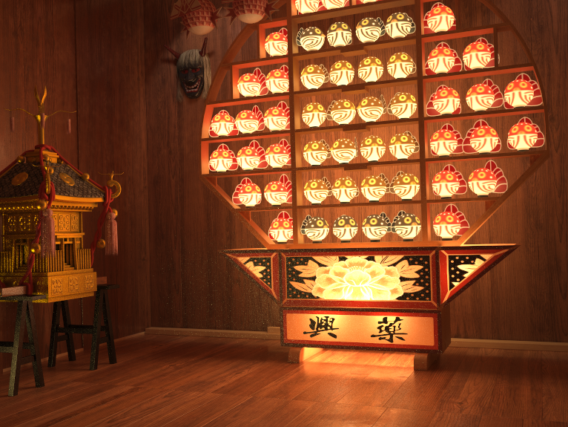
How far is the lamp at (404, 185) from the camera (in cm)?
357.4
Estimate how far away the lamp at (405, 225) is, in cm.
357.3
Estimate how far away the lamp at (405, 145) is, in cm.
358.7
